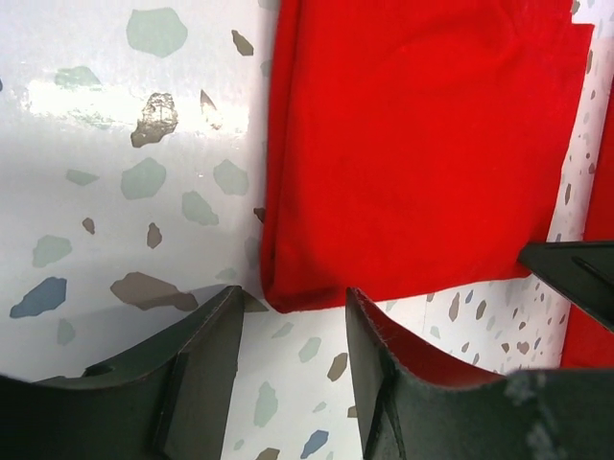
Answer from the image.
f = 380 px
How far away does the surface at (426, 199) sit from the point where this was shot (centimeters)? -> Approx. 19.1 cm.
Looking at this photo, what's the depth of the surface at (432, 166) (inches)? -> Approx. 7.5 in.
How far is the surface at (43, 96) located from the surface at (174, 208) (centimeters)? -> Approx. 4.9 cm.
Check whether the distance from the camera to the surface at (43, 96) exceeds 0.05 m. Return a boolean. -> True
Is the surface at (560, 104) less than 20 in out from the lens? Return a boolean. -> True
